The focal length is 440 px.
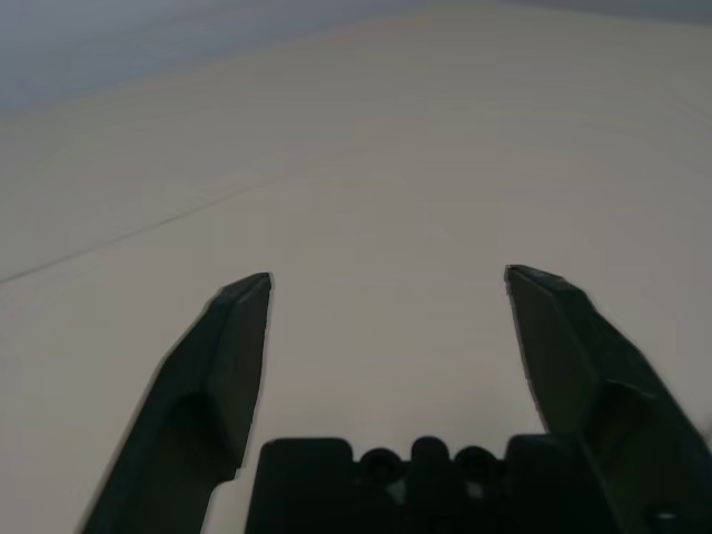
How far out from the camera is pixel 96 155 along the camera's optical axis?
0.56 metres

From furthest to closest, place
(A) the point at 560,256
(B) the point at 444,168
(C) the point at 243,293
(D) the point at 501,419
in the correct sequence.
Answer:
(B) the point at 444,168, (A) the point at 560,256, (D) the point at 501,419, (C) the point at 243,293

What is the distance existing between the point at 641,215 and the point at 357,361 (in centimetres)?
24.7

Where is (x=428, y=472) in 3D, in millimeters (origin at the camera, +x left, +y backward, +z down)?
(-11, -65, 30)

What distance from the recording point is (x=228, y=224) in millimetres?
390

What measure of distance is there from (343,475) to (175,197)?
16.92 inches

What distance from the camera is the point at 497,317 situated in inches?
10.64

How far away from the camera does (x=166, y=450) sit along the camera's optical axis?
0.07m

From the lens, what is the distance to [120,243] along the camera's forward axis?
388 mm

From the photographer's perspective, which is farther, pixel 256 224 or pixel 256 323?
pixel 256 224

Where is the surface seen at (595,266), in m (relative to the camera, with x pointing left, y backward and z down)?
(-0.160, -0.294, -0.002)

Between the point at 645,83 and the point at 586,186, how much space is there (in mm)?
270

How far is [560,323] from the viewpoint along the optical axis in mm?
95

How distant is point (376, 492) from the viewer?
6.2 centimetres

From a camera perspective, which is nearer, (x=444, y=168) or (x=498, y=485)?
(x=498, y=485)

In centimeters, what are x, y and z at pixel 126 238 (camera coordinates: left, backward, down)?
(20.6, -39.2, -2.7)

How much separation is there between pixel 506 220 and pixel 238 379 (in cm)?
29.3

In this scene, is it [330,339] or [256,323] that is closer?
[256,323]

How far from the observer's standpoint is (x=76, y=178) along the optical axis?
0.51 metres

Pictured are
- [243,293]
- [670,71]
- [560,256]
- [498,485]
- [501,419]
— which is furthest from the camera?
[670,71]

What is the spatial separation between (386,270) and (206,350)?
235 mm

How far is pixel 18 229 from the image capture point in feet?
1.41

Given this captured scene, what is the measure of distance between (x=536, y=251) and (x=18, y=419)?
1.128 ft
